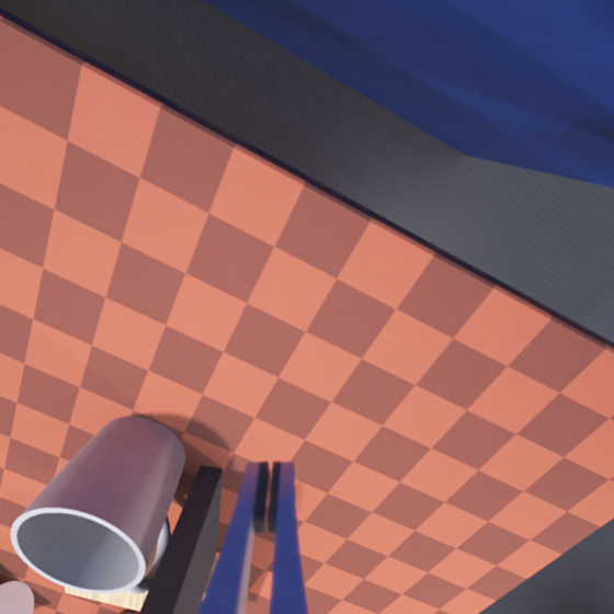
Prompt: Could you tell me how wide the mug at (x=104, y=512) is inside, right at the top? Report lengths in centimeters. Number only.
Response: 8

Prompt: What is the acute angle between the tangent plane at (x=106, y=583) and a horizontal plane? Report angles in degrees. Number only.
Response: 88

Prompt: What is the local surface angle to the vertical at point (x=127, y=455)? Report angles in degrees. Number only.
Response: 5

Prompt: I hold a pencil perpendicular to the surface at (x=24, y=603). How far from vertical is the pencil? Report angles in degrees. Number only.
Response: 90

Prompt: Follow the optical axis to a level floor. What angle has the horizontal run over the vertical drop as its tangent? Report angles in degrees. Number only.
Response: 26

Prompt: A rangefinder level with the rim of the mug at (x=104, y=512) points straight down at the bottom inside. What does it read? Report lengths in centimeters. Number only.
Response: 8

